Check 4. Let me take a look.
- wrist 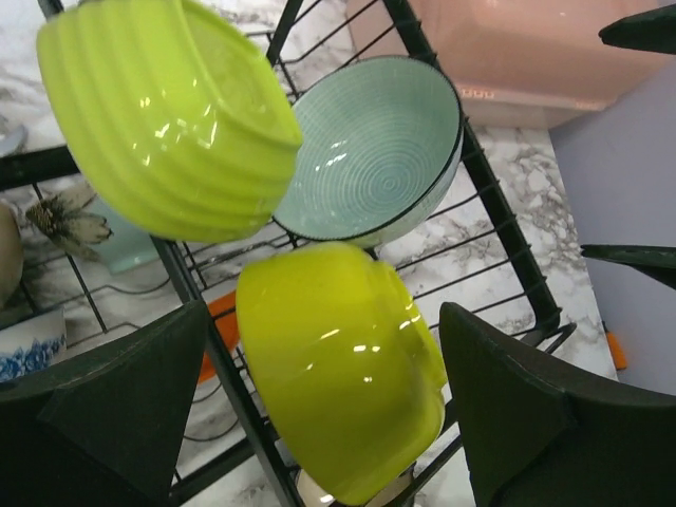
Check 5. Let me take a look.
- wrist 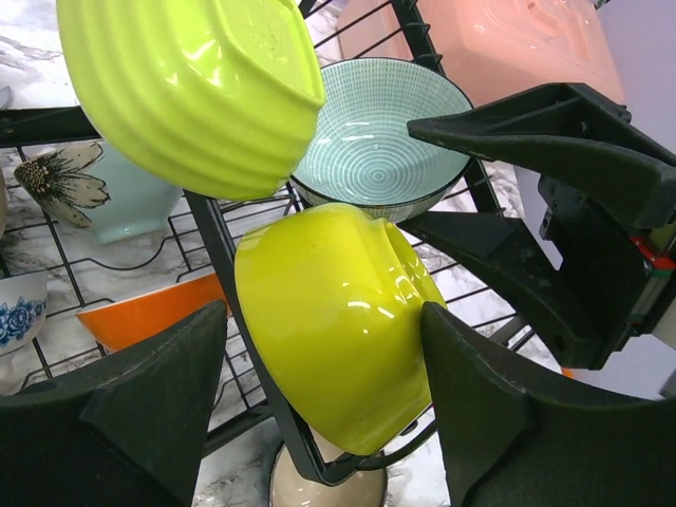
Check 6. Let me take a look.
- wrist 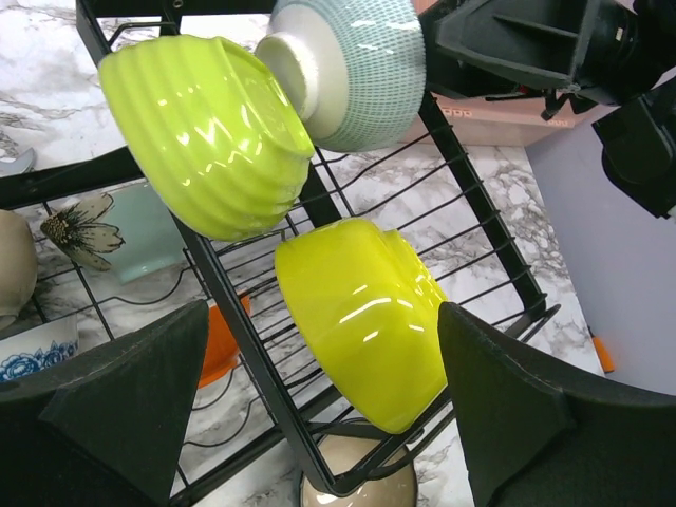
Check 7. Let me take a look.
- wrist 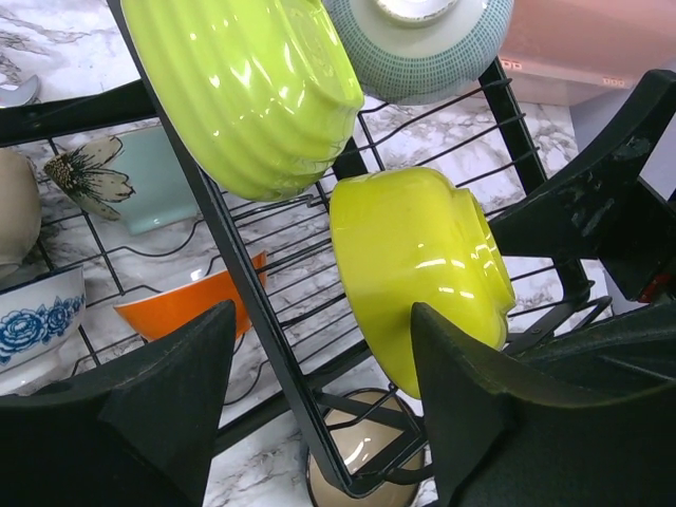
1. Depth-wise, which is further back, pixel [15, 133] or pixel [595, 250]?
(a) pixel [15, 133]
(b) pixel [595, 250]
a
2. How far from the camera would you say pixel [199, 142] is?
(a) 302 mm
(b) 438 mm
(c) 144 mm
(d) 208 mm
c
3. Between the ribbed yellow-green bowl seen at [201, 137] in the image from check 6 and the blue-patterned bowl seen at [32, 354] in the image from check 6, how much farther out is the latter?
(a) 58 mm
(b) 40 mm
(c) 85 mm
c
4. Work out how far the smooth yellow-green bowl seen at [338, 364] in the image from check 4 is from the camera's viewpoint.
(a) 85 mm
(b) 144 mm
b
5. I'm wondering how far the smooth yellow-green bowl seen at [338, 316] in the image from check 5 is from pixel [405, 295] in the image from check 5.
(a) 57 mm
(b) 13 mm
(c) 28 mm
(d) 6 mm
c
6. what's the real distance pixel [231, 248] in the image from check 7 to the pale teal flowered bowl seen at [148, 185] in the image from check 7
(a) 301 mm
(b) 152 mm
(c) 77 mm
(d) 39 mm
b
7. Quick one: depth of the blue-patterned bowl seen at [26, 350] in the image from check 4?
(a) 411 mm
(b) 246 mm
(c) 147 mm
b
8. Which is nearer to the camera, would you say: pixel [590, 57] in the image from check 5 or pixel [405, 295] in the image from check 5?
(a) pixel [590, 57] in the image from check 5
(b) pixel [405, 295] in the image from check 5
b
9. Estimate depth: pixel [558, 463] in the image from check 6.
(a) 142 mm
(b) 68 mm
b
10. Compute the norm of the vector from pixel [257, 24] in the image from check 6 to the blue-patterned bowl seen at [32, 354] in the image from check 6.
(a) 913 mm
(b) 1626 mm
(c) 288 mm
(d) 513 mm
d
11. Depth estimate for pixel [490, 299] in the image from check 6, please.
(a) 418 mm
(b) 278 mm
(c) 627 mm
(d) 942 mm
c
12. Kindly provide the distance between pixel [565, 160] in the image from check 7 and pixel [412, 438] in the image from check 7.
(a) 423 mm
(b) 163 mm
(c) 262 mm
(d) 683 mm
d
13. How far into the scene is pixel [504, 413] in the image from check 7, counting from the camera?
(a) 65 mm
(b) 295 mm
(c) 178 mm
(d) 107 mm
a
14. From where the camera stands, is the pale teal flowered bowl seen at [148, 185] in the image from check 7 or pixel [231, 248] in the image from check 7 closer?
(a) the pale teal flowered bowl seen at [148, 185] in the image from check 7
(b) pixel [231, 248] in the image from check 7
b
